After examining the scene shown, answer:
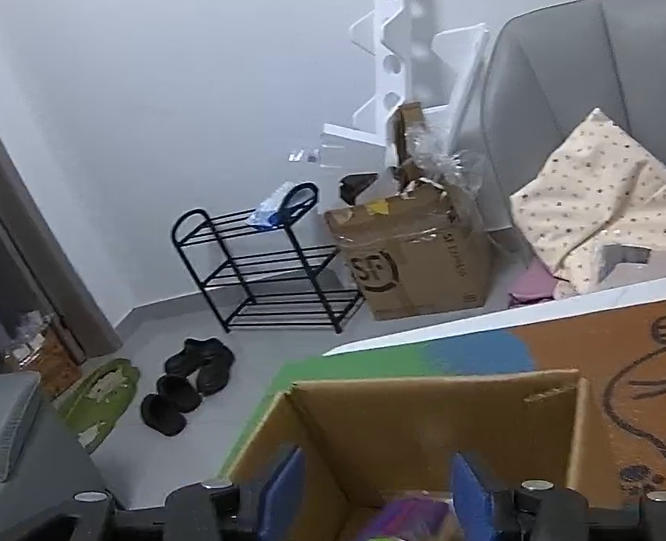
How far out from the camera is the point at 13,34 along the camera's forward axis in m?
2.211

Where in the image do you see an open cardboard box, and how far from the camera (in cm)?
[579,429], 19.7 cm

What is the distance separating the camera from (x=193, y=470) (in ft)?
5.615

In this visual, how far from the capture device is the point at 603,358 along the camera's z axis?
36.7 centimetres

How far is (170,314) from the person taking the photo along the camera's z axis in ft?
9.225

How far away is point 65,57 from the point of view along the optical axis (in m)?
2.198

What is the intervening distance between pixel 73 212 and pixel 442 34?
6.409 feet

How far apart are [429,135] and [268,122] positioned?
654 mm

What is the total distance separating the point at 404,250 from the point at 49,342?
1.892 meters

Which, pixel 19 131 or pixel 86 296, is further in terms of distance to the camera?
pixel 86 296

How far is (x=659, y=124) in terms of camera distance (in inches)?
32.65

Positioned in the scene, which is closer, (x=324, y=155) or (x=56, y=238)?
(x=324, y=155)

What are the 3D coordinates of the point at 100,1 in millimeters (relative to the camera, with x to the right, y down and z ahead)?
(-928, -1079, 2008)

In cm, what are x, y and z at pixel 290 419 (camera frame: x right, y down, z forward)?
(-2.3, 7.7, 29.6)

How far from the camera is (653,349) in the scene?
34.9 cm

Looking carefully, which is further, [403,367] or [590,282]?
[590,282]

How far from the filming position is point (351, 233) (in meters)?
1.810

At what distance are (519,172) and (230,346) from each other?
1639mm
